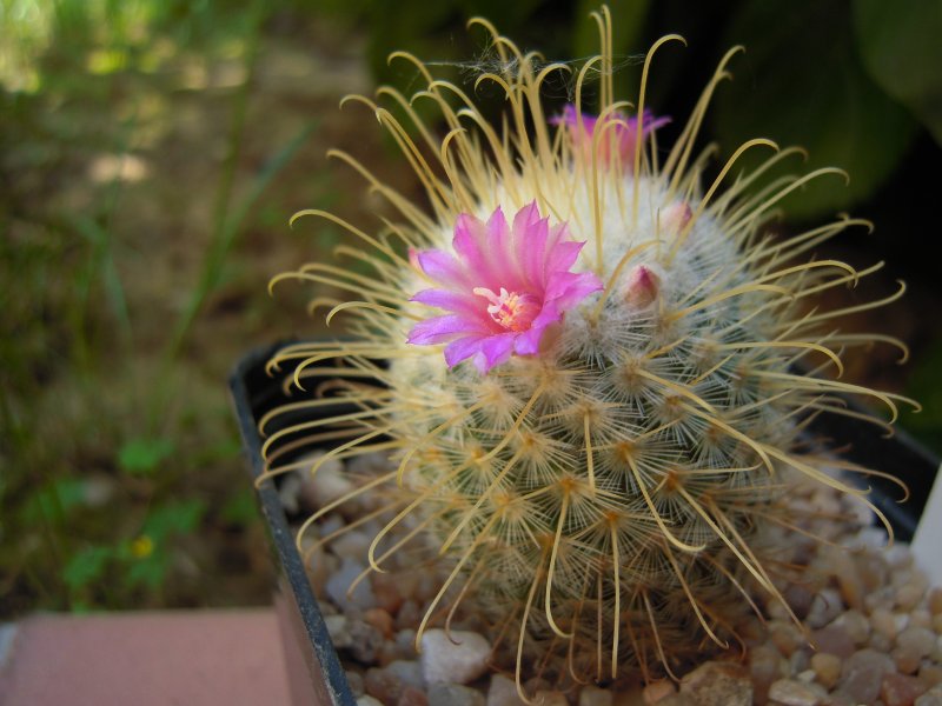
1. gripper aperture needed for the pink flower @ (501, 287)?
About 2.0 cm
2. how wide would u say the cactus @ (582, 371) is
About 7.5 cm
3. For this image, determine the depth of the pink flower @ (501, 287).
About 16.0 cm
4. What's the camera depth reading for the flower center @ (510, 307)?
About 15.8 cm
